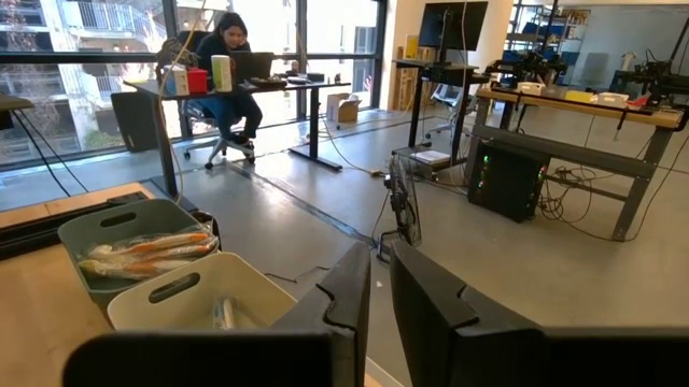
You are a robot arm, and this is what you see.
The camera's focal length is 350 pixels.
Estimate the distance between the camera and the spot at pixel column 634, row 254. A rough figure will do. 2.2 m
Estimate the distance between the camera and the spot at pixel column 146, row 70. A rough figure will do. 3.2 m
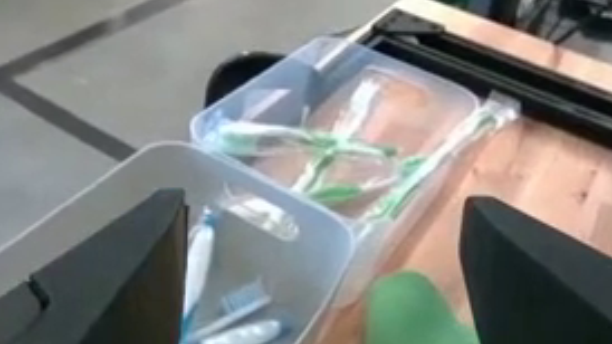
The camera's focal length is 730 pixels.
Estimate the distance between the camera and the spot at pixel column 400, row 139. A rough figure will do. 0.6 m
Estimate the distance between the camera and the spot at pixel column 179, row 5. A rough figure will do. 2.7 m
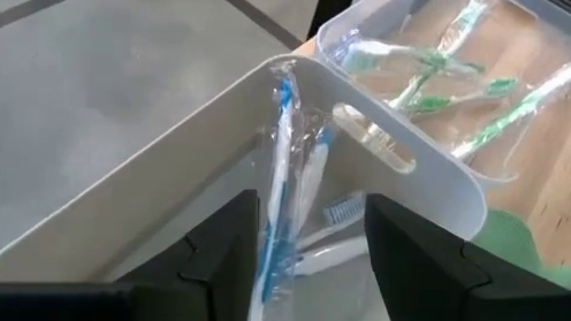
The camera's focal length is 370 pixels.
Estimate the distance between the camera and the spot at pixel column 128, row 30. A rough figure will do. 1.4 m
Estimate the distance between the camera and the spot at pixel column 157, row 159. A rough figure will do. 0.2 m
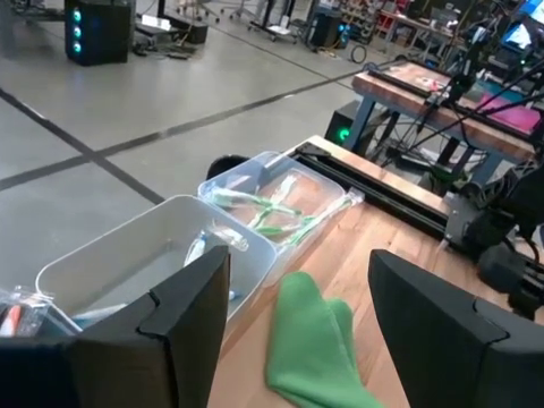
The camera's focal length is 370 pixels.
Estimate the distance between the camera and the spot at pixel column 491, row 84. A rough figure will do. 1.7 m
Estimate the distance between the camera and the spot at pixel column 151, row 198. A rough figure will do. 1.9 m
